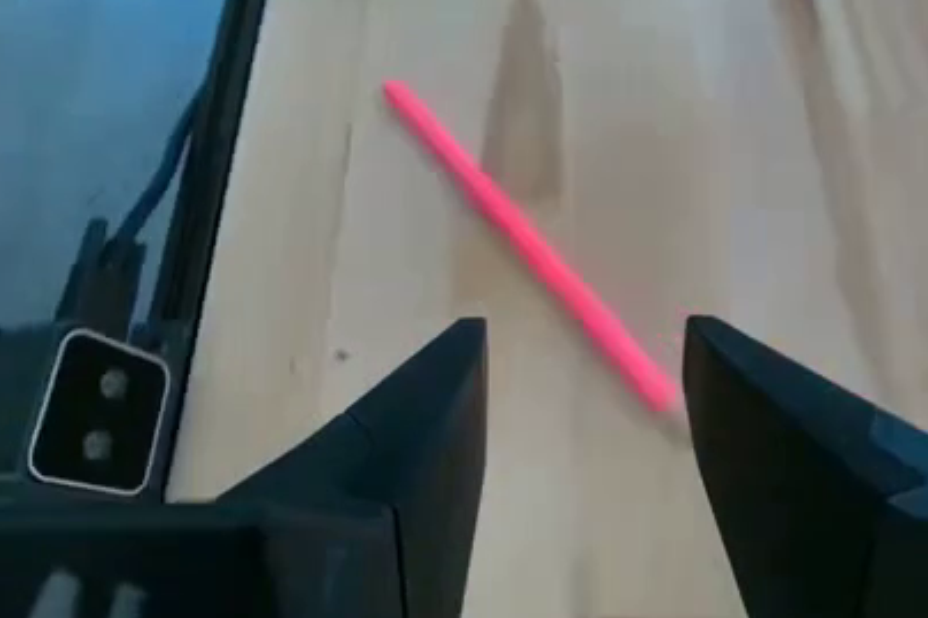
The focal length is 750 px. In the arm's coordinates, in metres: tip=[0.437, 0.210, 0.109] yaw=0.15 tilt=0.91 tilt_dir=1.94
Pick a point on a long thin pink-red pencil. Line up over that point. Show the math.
Long thin pink-red pencil: pixel (552, 272)
Where the gripper would land: (675, 484)
Gap right in the image: about -0.032 m
Gap up in the image: about 0.065 m
Image right, in the arm's axes = (cos(yaw), sin(yaw)) = (cos(0.15), sin(0.15)) = (0.989, 0.149)
Image up, in the arm's axes = (-sin(yaw), cos(yaw)) = (-0.149, 0.989)
Move = gap right * image right + gap up * image up = -0.032 * (0.989, 0.149) + 0.065 * (-0.149, 0.989) = (-0.041, 0.060) m
New position = tip + move = (0.437, 0.210) + (-0.041, 0.060) = (0.396, 0.270) m
Distance to move = sqrt((-0.041)^2 + 0.060^2) = 0.073 m
Lined up already (within 0.02 m)? 0.073 >= 0.02, so no
